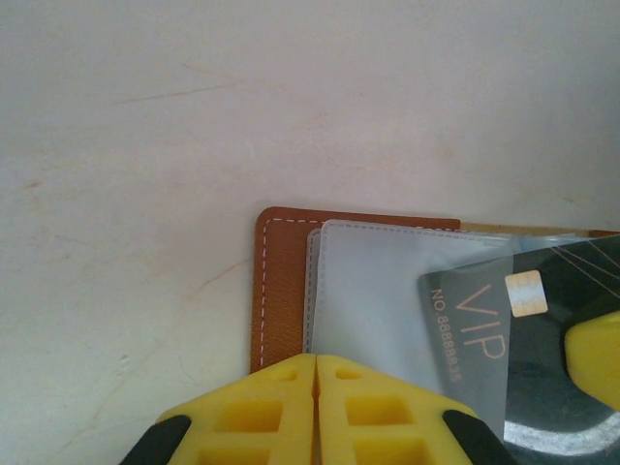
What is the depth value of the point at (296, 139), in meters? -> 0.100 m.
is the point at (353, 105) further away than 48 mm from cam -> Yes.
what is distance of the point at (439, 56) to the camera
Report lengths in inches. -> 4.4 in.
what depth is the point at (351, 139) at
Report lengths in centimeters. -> 10.4 cm.
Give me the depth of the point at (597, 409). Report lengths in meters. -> 0.104 m.
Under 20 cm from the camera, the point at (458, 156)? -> Yes.
